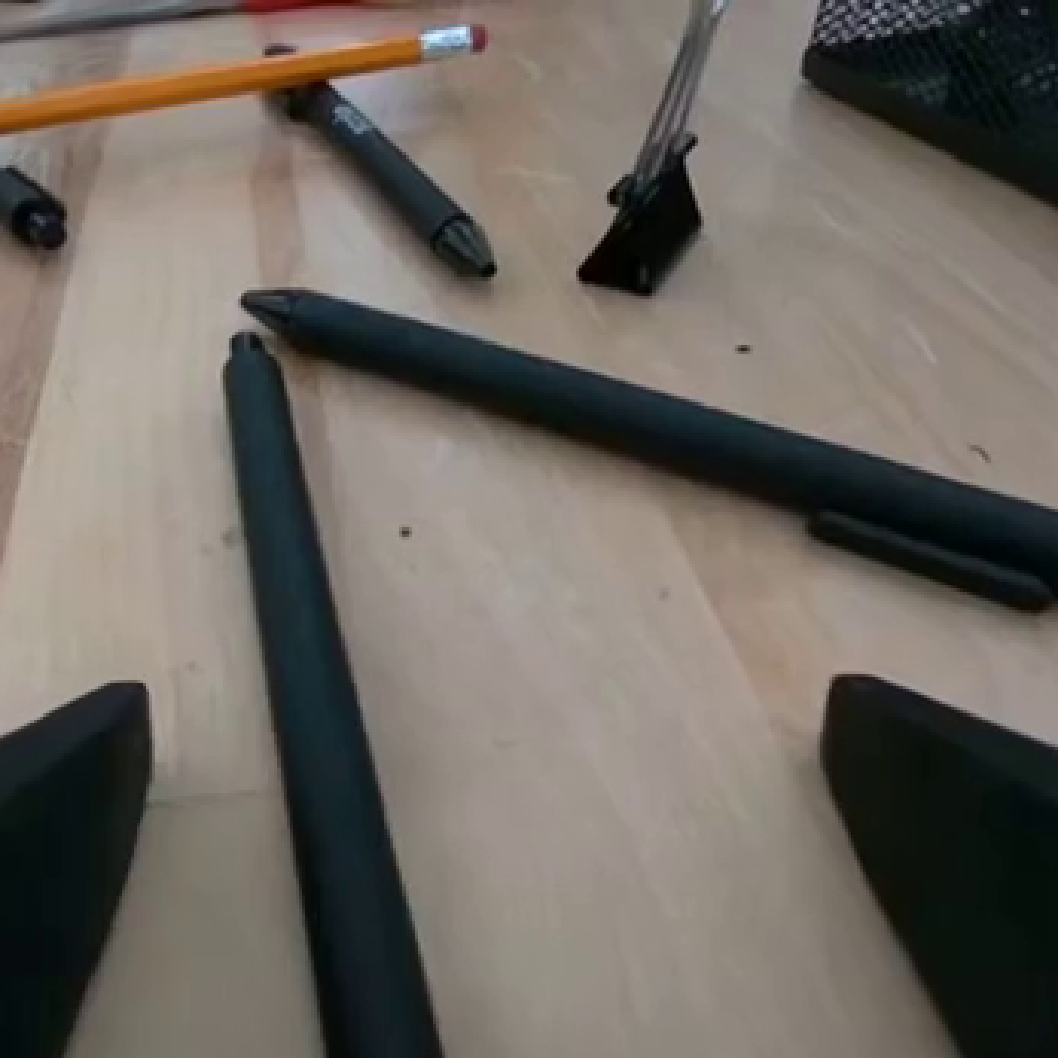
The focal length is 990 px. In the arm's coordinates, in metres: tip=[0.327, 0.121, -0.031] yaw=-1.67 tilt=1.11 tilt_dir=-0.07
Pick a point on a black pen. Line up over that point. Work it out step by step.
Black pen: at (318, 763)
Spot straight below the gripper: (481, 746)
Gap right in the image: about -0.017 m
Gap up in the image: about -0.008 m
Image right, in the arm's axes = (cos(yaw), sin(yaw)) = (cos(-1.67), sin(-1.67)) = (-0.099, -0.995)
Image up, in the arm's axes = (-sin(yaw), cos(yaw)) = (0.995, -0.099)
Move = gap right * image right + gap up * image up = -0.017 * (-0.099, -0.995) + (-0.008) * (0.995, -0.099) = (-0.006, 0.018) m
Target = tip + move = (0.327, 0.121) + (-0.006, 0.018) = (0.321, 0.139) m
Distance to move = sqrt((-0.006)^2 + 0.018^2) = 0.019 m
Lined up to begin with (within 0.02 m)? 0.019 < 0.02, so yes
